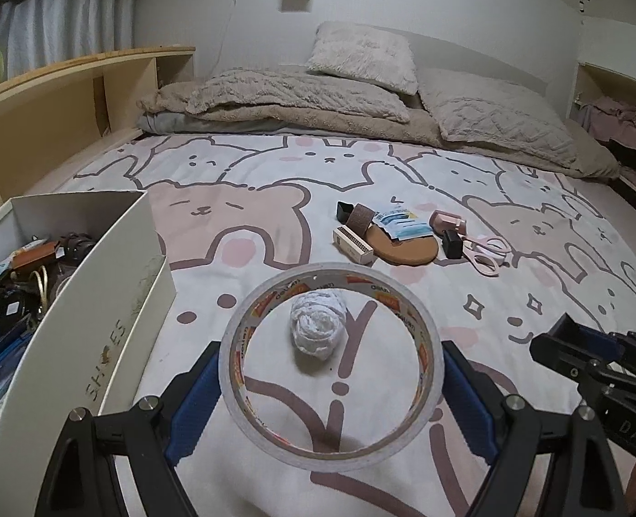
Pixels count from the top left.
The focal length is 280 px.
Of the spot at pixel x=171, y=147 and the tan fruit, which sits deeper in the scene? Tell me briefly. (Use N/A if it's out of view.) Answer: N/A
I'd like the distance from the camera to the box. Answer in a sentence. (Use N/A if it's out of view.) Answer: The distance between the lens and the box is 0.147 m.
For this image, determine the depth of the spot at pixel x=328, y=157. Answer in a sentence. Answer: The image puts the spot at pixel x=328, y=157 at a depth of 0.593 m.
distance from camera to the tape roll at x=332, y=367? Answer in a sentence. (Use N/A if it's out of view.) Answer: The camera's distance to the tape roll at x=332, y=367 comes out to 0.216 m.
